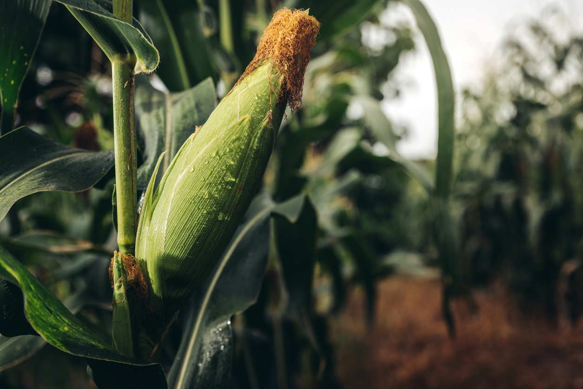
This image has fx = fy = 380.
Q: Would a 90 mm slot accommodate the green corn husk widthwise?
A: Yep
Q: Would a 70 mm slot accommodate the brown corn silk seen at (287, 51) widthwise?
A: Yep
Q: If I'm looking through this camera, how far away is the green corn husk?
A: Close to 251 mm.
